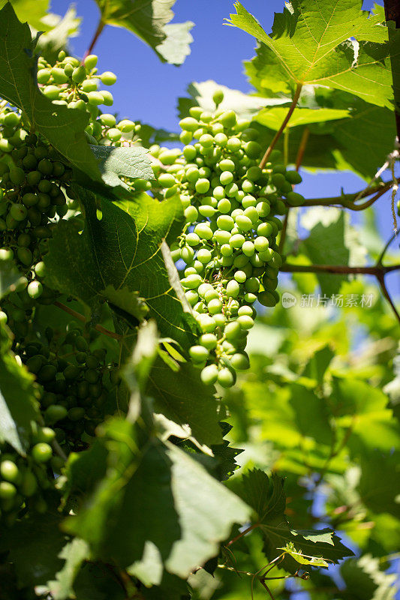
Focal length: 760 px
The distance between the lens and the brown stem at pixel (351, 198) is 59 cm.
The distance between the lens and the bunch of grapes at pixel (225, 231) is 46 cm.
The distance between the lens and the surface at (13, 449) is 38 cm.
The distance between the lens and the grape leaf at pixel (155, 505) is 37 cm.
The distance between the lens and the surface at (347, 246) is 78 cm.
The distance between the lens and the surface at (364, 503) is 77 cm.
